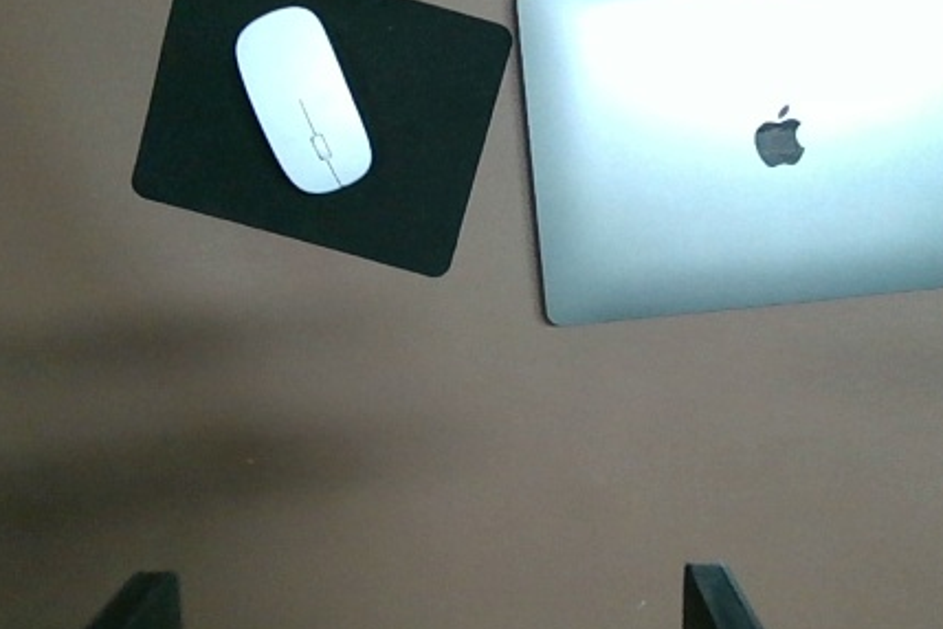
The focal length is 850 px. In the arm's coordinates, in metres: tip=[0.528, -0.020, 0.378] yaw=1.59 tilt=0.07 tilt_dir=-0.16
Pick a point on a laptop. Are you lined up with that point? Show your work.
Laptop: at (783, 128)
Spot straight below the gripper: (482, 267)
Error right in the image ≈ 0.188 m
Error up in the image ≈ 0.082 m
Image right, in the arm's axes = (cos(yaw), sin(yaw)) = (cos(1.59), sin(1.59)) = (-0.019, 1.000)
Image up, in the arm's axes = (-sin(yaw), cos(yaw)) = (-1.000, -0.019)
Move = error right * image right + error up * image up = 0.188 * (-0.019, 1.000) + 0.082 * (-1.000, -0.019) = (-0.086, 0.186) m
Goal = tip + move = (0.528, -0.020) + (-0.086, 0.186) = (0.442, 0.166) m
Length of the move = sqrt((-0.086)^2 + 0.186^2) = 0.205 m
Lined up (within 0.02 m)? 0.205 >= 0.02, so no
